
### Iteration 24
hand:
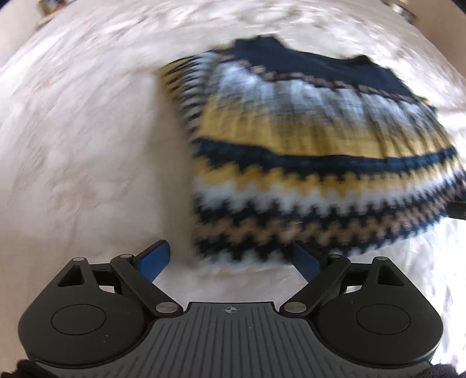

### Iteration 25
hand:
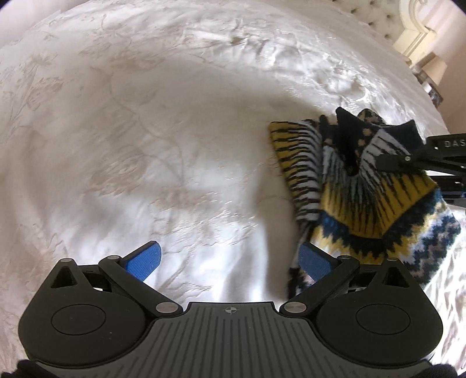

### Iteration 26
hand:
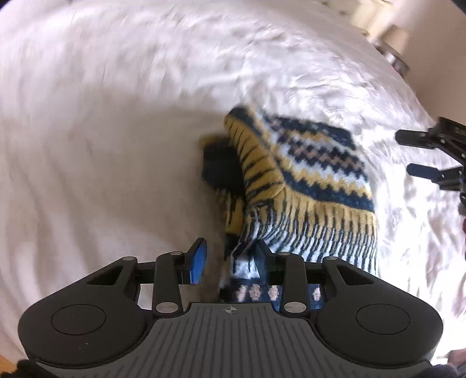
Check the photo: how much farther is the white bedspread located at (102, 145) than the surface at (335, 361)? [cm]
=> 15.8 cm, approximately.
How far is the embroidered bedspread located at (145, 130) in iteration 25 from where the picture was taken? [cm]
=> I'd estimate 19.9 cm.
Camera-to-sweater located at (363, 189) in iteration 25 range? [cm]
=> It's roughly 23.4 cm from the lens.
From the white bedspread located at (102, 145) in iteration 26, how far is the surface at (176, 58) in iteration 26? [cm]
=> Around 20.5 cm.
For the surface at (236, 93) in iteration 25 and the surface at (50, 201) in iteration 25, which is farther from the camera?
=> The surface at (236, 93) in iteration 25 is farther.
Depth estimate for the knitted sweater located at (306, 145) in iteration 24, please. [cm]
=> It's roughly 16.3 cm from the lens.
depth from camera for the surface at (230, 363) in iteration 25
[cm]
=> It's about 4.0 cm away.
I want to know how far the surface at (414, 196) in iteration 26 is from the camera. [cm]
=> The camera is 33.5 cm from the surface at (414, 196) in iteration 26.
